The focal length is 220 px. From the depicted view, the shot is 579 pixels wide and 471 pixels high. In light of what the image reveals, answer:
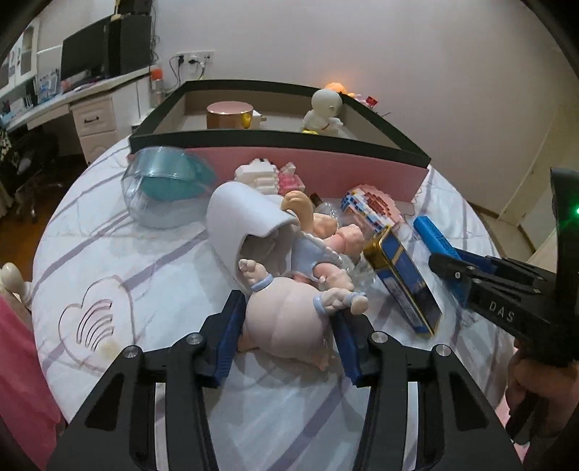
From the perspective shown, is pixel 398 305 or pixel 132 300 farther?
pixel 398 305

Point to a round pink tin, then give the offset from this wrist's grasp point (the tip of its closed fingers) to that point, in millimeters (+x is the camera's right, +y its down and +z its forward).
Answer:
(229, 114), offset (-49, -144, 41)

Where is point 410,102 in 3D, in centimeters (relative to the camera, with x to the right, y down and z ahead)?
(88.6, -95.7, 117.1)

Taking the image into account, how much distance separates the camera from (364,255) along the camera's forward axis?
125 millimetres

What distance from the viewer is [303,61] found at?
101.9 centimetres

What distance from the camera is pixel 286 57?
996mm

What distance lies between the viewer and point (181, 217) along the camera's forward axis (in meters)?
0.154

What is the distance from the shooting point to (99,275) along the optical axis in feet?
0.350

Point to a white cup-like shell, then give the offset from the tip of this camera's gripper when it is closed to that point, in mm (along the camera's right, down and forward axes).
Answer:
(246, 217), offset (-18, -44, -26)

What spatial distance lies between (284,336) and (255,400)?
1.51 inches

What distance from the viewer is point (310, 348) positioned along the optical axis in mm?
89

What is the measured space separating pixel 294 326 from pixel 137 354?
0.064 metres

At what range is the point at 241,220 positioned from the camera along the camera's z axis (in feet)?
0.347

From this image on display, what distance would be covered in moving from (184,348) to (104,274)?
9.2 cm

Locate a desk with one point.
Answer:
[72,98]

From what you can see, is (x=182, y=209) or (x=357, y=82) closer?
(x=182, y=209)

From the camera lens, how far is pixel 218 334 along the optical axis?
0.079m

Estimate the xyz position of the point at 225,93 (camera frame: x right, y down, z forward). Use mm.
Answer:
(-94, -230, 292)

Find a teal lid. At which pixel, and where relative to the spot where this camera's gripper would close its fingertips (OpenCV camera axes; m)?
(167, 185), offset (-0.076, -0.069, -0.002)

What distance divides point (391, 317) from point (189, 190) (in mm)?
159

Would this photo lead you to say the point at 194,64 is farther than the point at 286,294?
Yes
